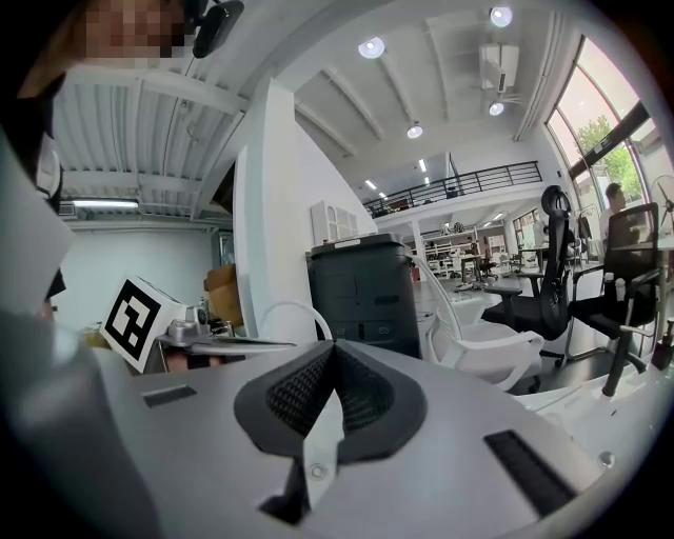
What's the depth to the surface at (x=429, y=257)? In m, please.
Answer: Depth: 4.793 metres.
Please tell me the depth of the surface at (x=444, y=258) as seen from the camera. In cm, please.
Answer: Around 444.8 centimetres.
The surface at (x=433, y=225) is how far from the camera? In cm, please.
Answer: About 489.3 centimetres from the camera.
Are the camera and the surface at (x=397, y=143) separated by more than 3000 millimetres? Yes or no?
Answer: yes
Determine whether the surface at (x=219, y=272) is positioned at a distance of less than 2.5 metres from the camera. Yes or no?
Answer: yes
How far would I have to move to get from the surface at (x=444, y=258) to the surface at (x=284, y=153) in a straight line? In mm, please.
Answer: I get 5188 millimetres.
